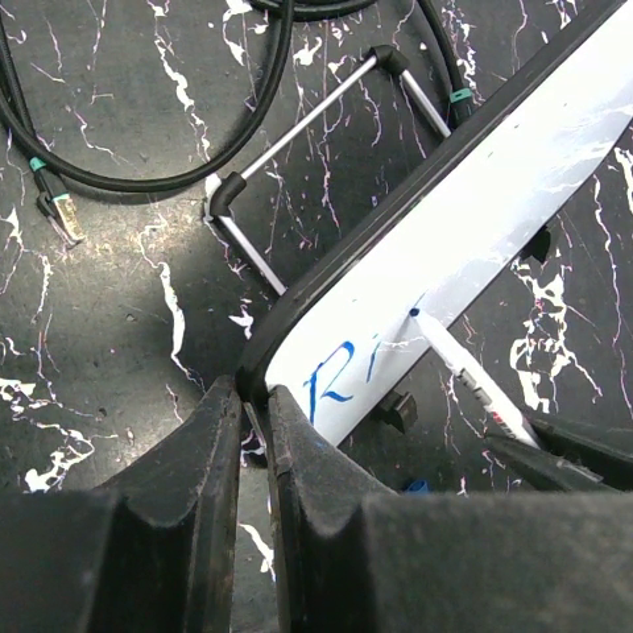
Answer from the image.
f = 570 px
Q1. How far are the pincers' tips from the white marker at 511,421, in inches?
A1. 5.6 in

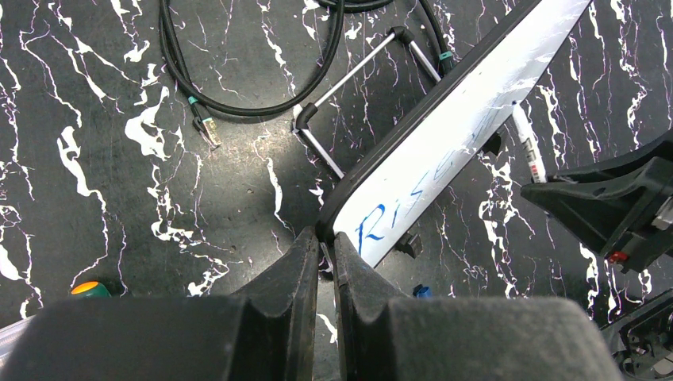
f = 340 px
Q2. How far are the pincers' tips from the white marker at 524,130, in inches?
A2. 8.7 in

